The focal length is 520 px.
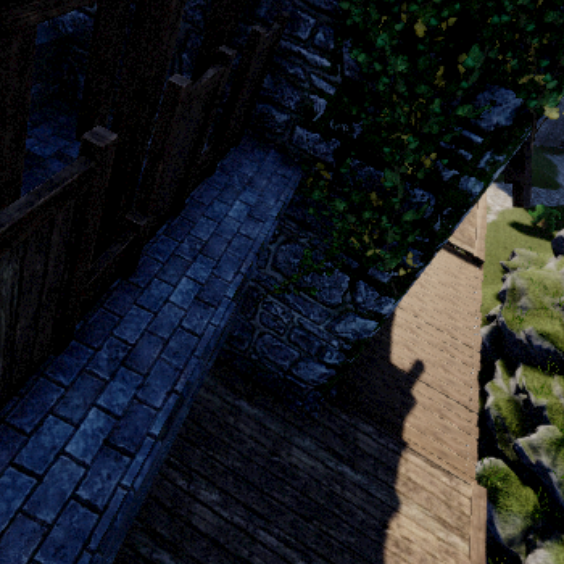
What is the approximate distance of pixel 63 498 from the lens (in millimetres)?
2892

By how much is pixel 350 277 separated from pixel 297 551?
3.82 metres

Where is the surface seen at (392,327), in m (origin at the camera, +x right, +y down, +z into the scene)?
(2.37, 0.97, 11.92)

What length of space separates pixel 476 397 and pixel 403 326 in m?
2.00

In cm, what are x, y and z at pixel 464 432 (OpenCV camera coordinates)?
(339, 281, 1053)

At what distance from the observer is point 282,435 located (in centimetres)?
863

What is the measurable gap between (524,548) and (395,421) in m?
7.53

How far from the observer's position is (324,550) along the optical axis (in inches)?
300

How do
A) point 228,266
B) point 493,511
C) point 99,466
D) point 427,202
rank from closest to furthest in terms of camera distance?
point 99,466 < point 228,266 < point 427,202 < point 493,511

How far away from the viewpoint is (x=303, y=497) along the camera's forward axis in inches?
317

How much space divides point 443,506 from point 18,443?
304 inches

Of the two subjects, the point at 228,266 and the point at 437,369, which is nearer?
the point at 228,266

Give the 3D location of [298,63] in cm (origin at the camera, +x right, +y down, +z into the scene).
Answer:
(18, -269, 618)

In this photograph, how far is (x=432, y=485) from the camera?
30.1 feet

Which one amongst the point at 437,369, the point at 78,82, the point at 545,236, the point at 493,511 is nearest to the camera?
the point at 78,82

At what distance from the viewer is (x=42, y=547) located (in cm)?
270

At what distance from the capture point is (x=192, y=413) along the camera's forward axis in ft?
26.9

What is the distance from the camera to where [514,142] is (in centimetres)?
606

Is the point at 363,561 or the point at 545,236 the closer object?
the point at 363,561

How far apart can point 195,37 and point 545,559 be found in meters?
14.7

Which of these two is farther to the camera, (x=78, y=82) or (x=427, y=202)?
(x=78, y=82)

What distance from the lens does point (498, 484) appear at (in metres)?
15.4

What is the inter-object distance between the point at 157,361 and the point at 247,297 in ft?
15.5
